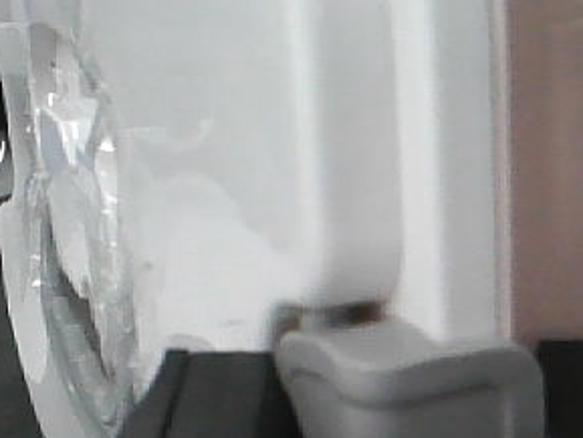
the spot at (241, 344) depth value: 0.12 metres
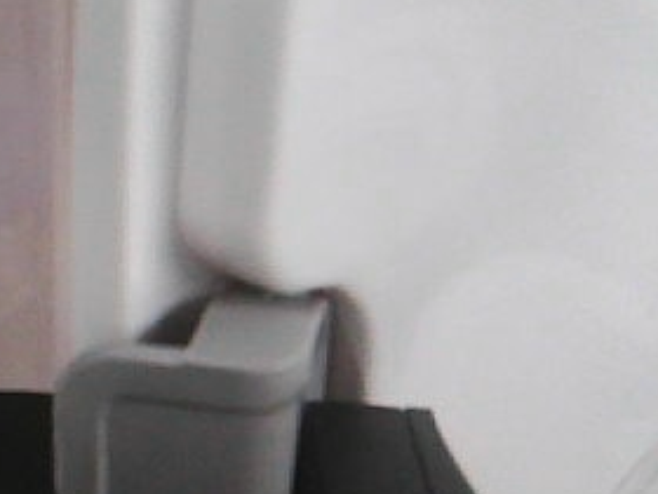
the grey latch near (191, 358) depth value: 0.10 metres
